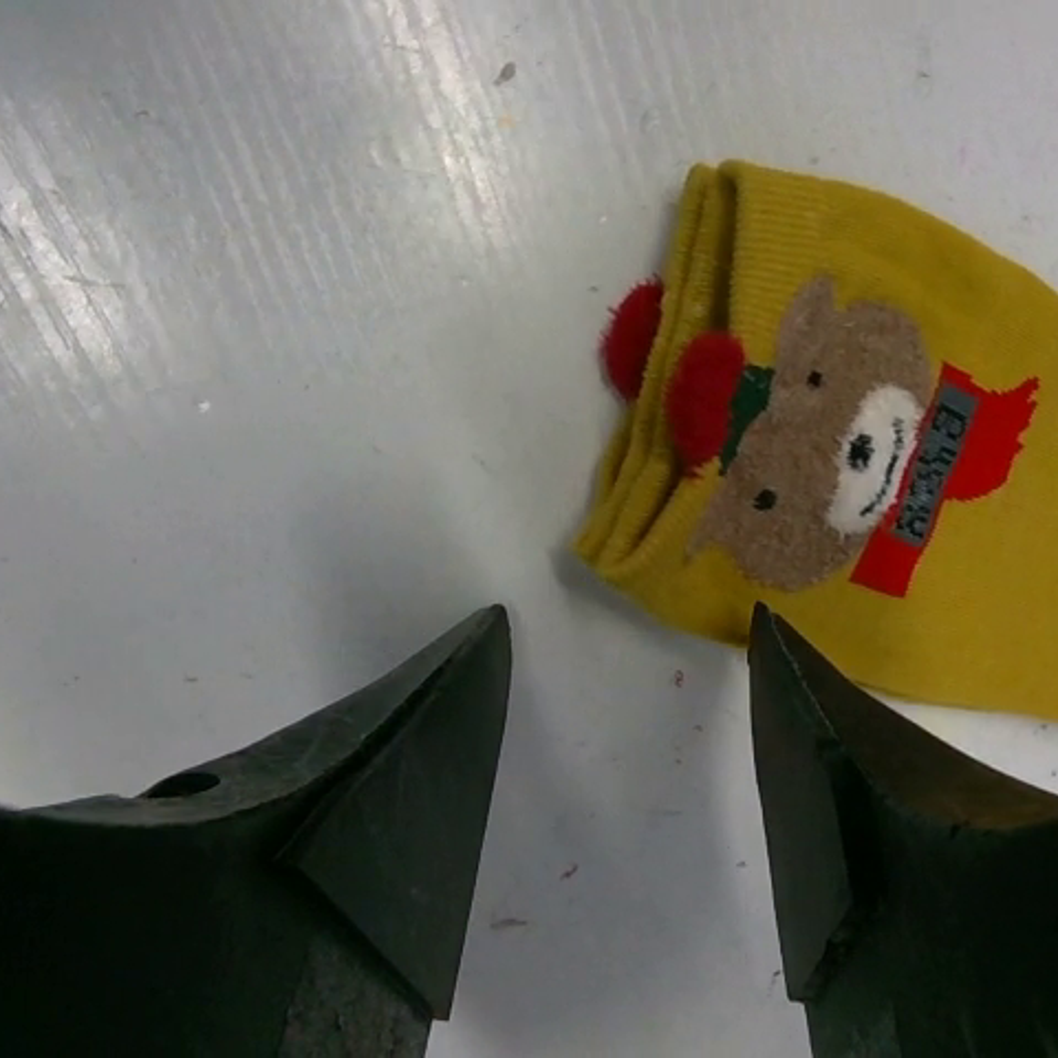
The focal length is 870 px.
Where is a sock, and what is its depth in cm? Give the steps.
Pixel: (887, 441)
Endpoints: (929, 700), (1055, 294)
Size in the image = √((1055 − 929)² + (700 − 294)²) = 425 px
Physical size ≈ 8.1 cm
Distance = focal length × physical size / size in the image = 870 × 8.1 / 425 = 16.6 cm
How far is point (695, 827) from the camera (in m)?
0.172
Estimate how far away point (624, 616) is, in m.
0.160
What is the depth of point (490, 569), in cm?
15.0
